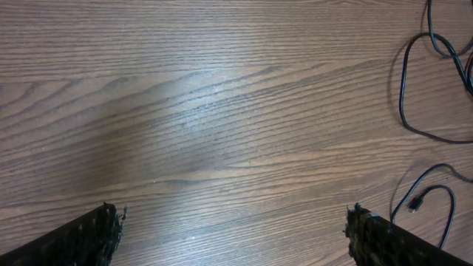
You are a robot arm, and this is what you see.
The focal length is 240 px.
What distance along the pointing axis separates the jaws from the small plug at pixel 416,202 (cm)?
24.1
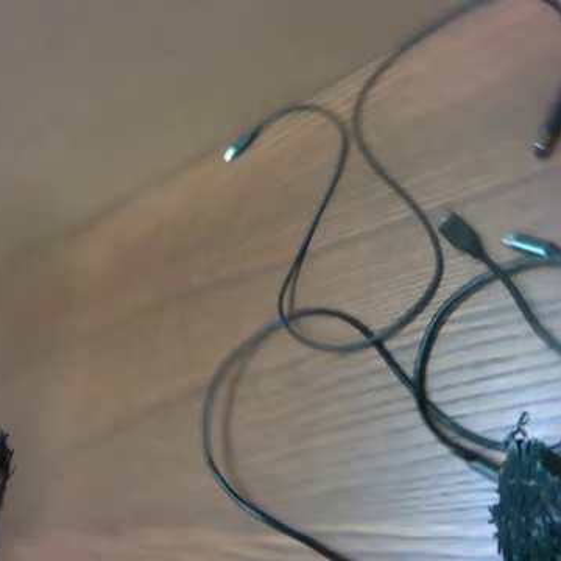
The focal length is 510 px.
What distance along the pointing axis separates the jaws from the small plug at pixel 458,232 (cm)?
25.6
